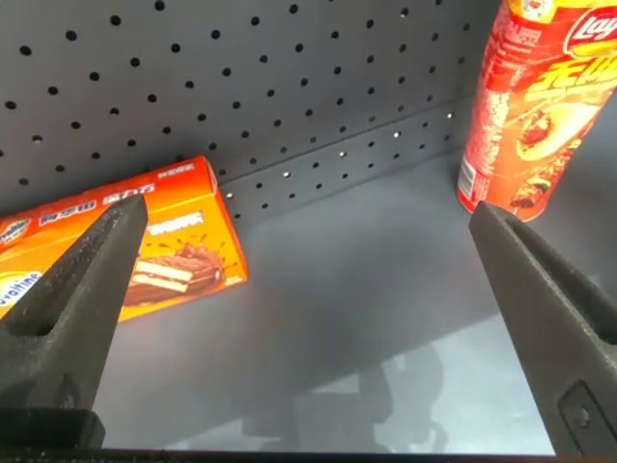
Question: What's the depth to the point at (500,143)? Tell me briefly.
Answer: Somewhere near 30 centimetres.

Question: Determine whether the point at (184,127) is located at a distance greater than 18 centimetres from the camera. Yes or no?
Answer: Yes.

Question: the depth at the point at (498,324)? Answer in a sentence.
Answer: I'd estimate 31 centimetres.

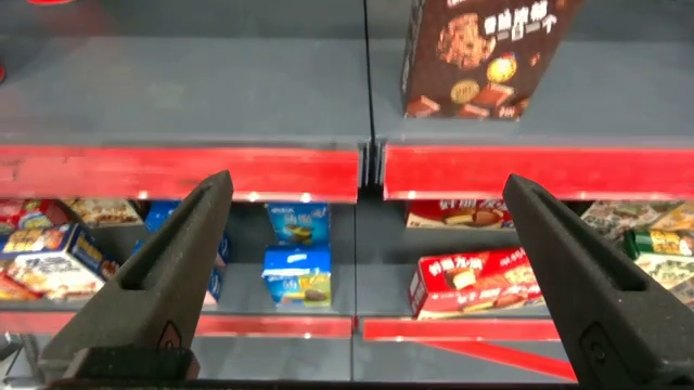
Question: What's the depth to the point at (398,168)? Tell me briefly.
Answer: Somewhere near 27 centimetres.

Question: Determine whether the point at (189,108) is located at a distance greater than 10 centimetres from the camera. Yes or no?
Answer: Yes.

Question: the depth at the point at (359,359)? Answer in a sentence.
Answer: I'd estimate 82 centimetres.

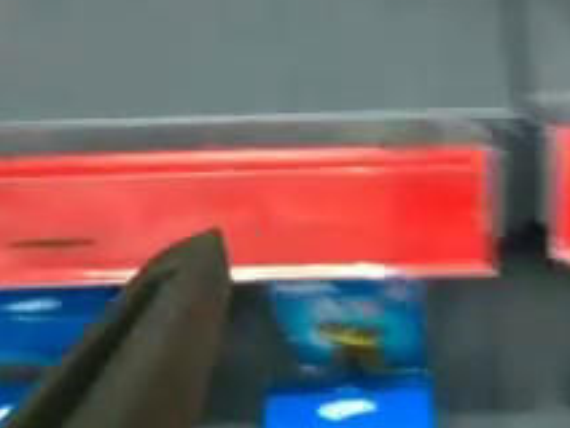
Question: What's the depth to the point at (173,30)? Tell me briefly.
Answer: Somewhere near 30 centimetres.

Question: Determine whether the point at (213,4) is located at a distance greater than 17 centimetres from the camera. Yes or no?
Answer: Yes.

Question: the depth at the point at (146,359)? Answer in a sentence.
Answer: I'd estimate 10 centimetres.

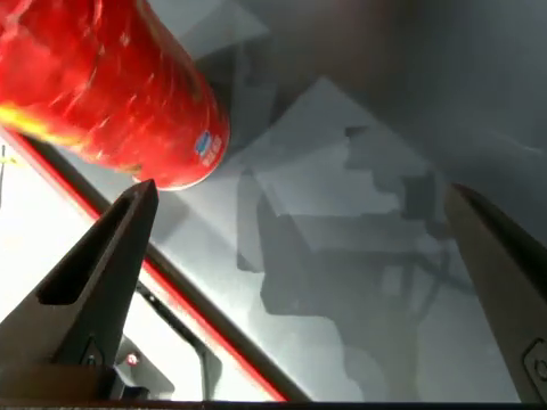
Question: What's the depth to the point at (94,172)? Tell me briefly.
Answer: Somewhere near 20 centimetres.

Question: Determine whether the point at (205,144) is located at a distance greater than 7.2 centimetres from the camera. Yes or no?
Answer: Yes.

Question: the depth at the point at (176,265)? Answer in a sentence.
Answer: I'd estimate 18 centimetres.

